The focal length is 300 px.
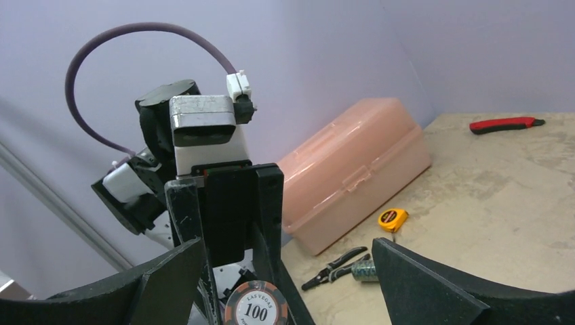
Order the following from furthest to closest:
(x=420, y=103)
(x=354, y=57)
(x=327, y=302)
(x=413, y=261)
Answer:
1. (x=420, y=103)
2. (x=354, y=57)
3. (x=327, y=302)
4. (x=413, y=261)

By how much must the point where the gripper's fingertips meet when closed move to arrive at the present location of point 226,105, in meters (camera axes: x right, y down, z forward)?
(-0.044, -0.078, 0.057)

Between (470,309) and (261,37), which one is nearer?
(470,309)

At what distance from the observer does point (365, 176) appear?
70.5cm

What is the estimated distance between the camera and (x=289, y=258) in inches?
32.39

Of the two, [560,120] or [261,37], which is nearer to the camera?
[560,120]

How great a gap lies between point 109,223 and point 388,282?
0.858 m

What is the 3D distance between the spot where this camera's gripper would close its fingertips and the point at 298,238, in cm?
58.5

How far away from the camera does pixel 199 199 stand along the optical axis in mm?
235

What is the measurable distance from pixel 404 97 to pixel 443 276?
976mm

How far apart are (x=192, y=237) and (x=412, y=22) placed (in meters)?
0.880

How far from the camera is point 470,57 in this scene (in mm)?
762

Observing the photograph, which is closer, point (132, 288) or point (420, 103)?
point (132, 288)

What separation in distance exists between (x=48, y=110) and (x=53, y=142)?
0.254 feet

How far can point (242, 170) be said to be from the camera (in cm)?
23.5

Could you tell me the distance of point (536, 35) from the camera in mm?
599

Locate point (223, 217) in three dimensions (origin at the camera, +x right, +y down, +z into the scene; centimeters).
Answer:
(-5.8, 4.3, 24.7)

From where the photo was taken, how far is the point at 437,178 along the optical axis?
0.717 meters

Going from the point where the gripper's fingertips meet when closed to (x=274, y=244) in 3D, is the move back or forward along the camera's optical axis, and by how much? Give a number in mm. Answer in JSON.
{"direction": "forward", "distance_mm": 91}

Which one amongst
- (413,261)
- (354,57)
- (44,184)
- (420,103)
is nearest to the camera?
(413,261)

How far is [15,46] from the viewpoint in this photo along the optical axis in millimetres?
669

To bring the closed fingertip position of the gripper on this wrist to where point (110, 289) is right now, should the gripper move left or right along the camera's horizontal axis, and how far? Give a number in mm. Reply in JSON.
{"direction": "left", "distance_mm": 43}

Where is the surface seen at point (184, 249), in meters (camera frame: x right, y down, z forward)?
(-0.042, 0.032, 0.114)

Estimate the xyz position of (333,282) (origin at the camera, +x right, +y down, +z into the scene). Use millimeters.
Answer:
(89, 254, 644)

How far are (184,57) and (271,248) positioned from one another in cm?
68.8

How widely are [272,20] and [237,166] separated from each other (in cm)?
70.1

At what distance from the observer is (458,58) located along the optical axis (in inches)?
31.11
